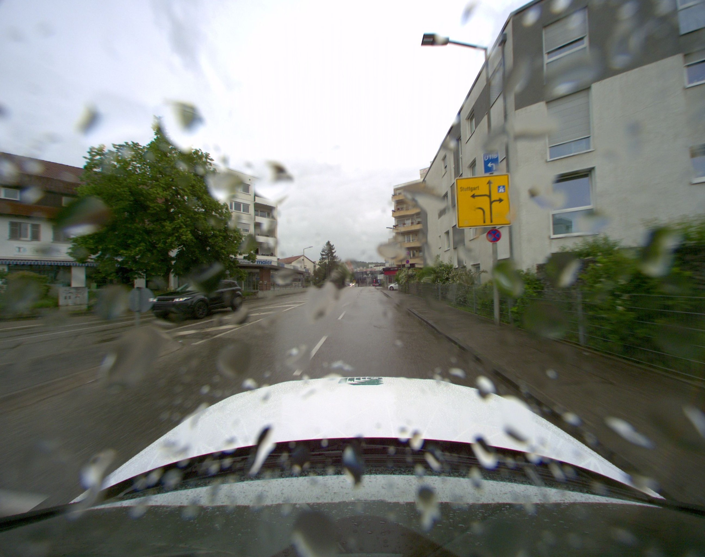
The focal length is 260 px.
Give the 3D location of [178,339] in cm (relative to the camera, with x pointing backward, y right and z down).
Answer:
(-654, -443, 152)

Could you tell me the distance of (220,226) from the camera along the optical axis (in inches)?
818

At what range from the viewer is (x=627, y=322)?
4.21 metres

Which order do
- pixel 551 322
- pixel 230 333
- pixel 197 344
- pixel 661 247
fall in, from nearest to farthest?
pixel 661 247, pixel 551 322, pixel 197 344, pixel 230 333

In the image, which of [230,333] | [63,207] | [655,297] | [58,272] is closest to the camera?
[655,297]

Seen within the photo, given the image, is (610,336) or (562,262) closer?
(610,336)

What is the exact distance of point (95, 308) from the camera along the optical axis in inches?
603

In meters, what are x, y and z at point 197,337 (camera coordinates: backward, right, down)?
(-7.06, -4.29, 1.59)

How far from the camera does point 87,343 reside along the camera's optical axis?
6613mm

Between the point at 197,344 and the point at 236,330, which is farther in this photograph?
the point at 236,330

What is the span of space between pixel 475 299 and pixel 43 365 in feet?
36.9

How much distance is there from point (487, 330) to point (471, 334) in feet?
1.98

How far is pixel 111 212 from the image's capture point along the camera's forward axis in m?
16.8

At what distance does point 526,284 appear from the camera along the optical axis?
707cm

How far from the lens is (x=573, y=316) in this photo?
543 cm

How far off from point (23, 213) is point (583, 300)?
34.4 m

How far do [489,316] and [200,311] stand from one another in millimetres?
11051

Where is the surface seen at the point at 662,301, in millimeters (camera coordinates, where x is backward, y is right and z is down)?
(-3804, 4402, 345)

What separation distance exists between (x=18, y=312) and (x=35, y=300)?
7.58 ft

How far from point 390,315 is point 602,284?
7.25 meters

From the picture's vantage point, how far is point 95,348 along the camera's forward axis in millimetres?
5344

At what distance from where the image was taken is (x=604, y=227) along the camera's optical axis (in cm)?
897

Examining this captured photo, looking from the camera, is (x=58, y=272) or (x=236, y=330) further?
(x=58, y=272)
